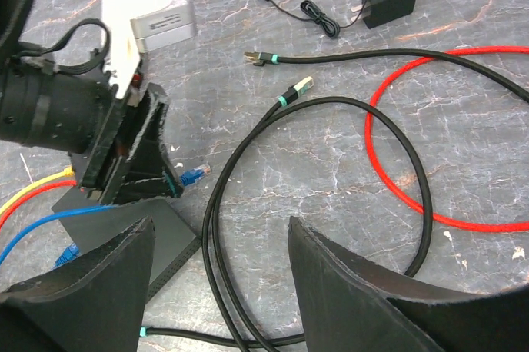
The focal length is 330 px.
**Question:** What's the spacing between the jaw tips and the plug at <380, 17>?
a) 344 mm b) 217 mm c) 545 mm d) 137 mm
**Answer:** a

